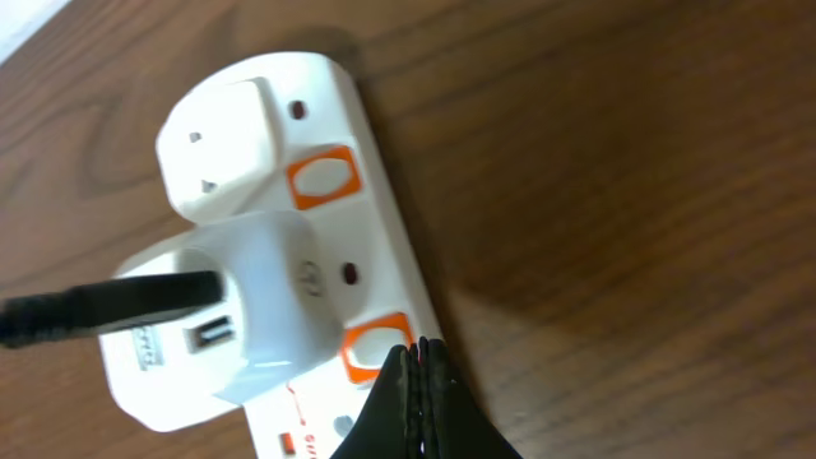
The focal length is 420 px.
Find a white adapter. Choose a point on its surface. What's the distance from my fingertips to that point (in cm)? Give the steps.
Where the fingertips would meet: pixel (403, 379), depth ≈ 9.5 cm
White adapter: pixel (276, 180), depth ≈ 13.2 cm
Ahead = object depth − fingertip depth = 13.2 − 9.5 = 3.7 cm
Right of the fingertips ≈ -4.1 cm
Down from the fingertips ≈ -5.0 cm
Total distance = √(ahead² + right² + down²) = √(3.7² + (-4.1)² + (-5.0)²) = 7.4 cm
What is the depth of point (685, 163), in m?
0.115
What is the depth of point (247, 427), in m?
0.166
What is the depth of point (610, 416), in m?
0.120
